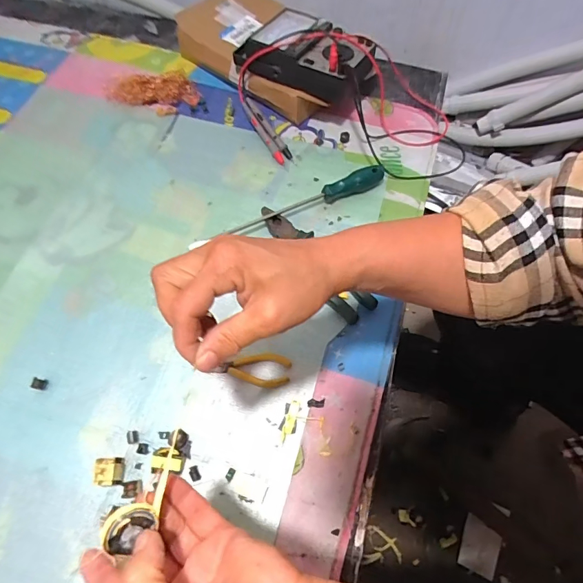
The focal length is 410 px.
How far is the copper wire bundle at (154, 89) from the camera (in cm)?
66.8
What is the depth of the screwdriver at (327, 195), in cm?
57.3
